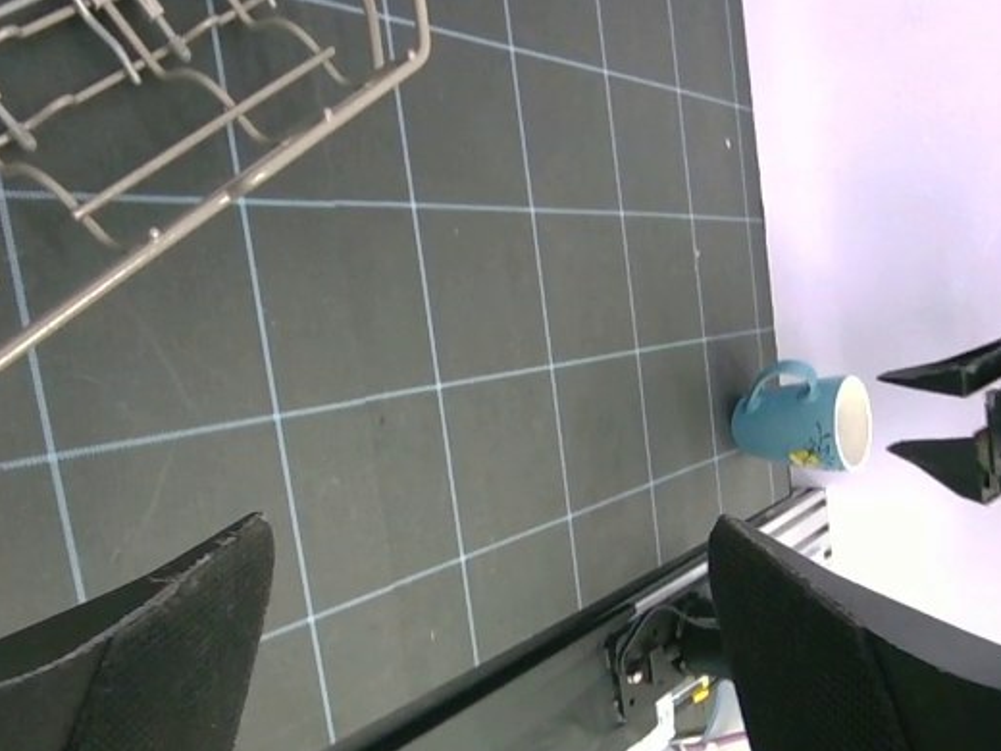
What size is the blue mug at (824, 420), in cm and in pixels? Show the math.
Actual size ≈ 11.6 cm
Opposite edges: (742, 400), (871, 432)
Size in the image = √((871 - 742)² + (432 - 400)²) = 133 px
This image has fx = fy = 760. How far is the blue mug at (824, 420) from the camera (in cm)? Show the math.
Distance = focal length · actual size / size in the image = 760 · 11.6 / 133 = 66.3 cm
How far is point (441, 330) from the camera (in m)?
0.46
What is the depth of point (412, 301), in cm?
44.9
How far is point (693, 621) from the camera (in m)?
0.62
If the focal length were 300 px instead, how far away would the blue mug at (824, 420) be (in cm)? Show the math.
Distance = focal length · actual size / size in the image = 300 · 11.6 / 133 = 26.2 cm
